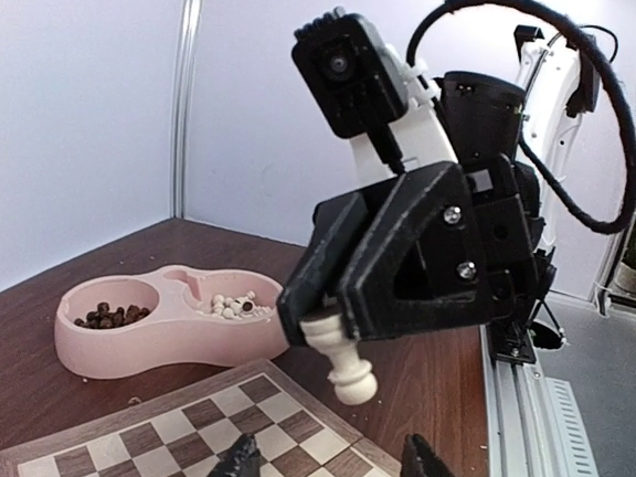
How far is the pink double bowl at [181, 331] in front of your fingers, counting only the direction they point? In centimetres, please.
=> 24.8 centimetres ahead.
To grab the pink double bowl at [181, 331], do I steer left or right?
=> Left, judging by the image.
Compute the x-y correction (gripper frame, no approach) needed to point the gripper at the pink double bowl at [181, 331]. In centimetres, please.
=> Move 16.4 centimetres left and 14.0 centimetres down.
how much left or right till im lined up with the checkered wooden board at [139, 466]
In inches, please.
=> 5.7 inches left or so.
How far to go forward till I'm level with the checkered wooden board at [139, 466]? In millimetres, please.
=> 79 millimetres along the approach axis.
